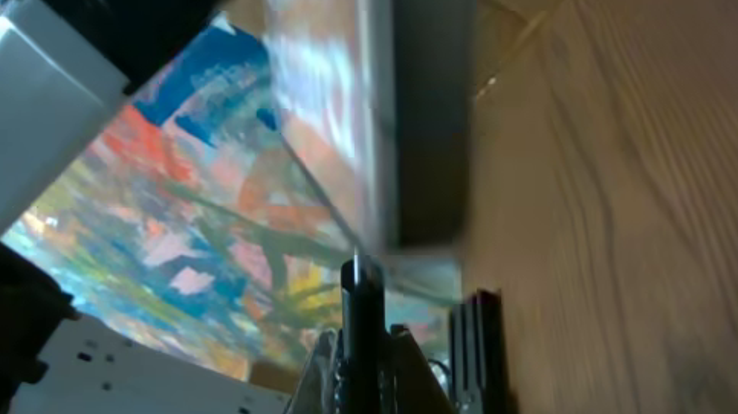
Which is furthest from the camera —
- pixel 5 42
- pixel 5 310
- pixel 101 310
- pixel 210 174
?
pixel 101 310

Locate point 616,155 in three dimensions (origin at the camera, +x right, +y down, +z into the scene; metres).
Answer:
(0.219, -0.046, 0.444)

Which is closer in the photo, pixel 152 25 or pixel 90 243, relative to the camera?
pixel 152 25

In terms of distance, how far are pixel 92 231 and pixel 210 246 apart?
1.000 feet

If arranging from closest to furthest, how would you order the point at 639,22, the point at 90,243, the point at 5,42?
1. the point at 5,42
2. the point at 639,22
3. the point at 90,243

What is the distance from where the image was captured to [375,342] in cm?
8.1

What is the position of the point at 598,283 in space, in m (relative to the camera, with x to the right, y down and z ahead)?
(0.185, 0.061, 0.409)

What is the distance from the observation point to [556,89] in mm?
574

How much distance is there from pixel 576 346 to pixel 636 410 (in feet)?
0.239

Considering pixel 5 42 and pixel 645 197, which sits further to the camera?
pixel 645 197

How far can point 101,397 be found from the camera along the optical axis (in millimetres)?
291

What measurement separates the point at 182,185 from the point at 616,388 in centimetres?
90.7

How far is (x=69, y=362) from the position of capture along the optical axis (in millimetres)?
291

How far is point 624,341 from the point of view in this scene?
14.41 inches

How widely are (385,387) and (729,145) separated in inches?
14.67

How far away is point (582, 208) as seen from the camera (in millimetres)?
459

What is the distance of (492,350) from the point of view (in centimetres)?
48.3

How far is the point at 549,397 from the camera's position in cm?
41.0

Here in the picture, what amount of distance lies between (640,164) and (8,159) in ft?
1.421

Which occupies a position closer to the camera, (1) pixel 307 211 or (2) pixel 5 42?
(2) pixel 5 42

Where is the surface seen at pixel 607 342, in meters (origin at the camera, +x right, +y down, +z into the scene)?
(0.177, 0.101, 0.378)

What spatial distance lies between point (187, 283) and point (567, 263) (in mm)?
1117

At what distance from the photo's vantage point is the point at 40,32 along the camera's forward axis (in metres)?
0.180
